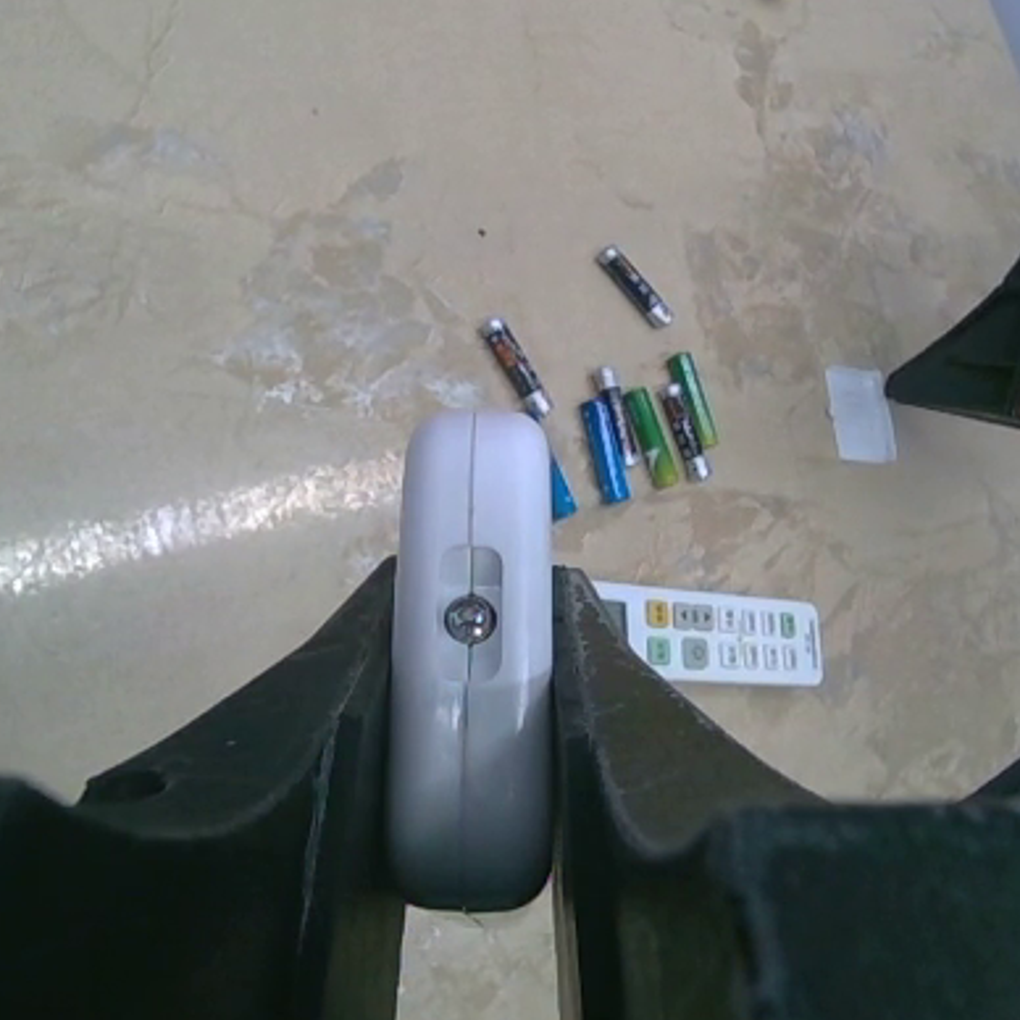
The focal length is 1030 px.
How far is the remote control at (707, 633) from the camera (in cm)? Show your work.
Physical size ≈ 3.5 cm
Opposite edges: (703, 682), (712, 594)
Size in the image = √((712 − 703)² + (682 − 594)²) = 88 px
Depth = focal length × physical size / size in the image = 1030 × 3.5 / 88 = 41.0 cm
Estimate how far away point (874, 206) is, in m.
0.58
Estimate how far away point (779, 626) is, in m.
0.42
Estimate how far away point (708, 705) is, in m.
0.41
